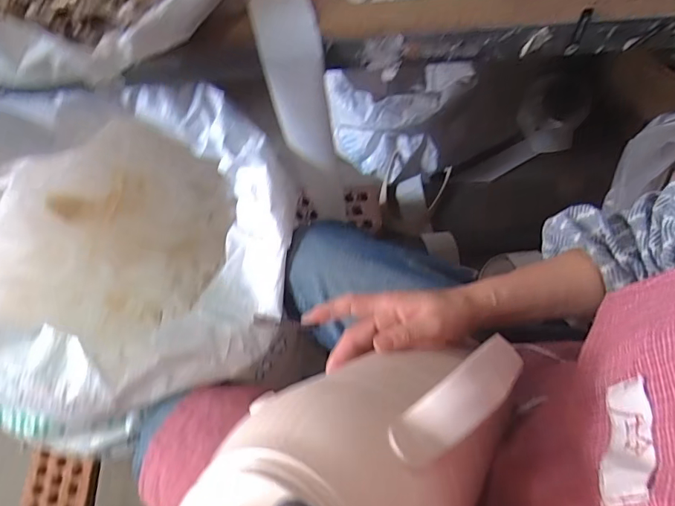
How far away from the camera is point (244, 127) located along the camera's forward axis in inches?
21.00

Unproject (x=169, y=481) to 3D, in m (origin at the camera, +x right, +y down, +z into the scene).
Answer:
(-0.149, 0.203, 0.429)

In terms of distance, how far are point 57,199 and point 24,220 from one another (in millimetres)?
47

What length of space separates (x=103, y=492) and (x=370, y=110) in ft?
2.853

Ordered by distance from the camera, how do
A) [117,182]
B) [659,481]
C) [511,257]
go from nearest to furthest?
[659,481]
[117,182]
[511,257]

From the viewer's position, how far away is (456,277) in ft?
1.753

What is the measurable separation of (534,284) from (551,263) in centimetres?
3.3

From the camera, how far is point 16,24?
368 mm

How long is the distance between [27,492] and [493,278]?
886mm

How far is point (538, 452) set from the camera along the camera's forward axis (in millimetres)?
311

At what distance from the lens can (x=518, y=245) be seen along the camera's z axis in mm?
1003

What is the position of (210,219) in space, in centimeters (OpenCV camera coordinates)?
(-18.0, -4.8, 68.1)

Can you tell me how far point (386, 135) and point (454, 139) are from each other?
21.2 cm

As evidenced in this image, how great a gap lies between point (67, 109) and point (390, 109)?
0.664 metres

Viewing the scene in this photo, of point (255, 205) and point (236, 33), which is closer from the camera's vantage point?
point (236, 33)

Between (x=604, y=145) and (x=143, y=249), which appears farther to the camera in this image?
(x=604, y=145)

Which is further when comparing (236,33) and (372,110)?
(372,110)

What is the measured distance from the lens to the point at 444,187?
108.2 cm

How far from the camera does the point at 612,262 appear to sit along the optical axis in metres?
0.391

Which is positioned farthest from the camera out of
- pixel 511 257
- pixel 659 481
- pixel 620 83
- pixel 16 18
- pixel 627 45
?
pixel 620 83

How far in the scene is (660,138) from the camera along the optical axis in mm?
601

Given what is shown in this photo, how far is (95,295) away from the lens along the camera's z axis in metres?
0.588

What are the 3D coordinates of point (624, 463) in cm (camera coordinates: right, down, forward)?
(13.0, 9.5, 21.9)
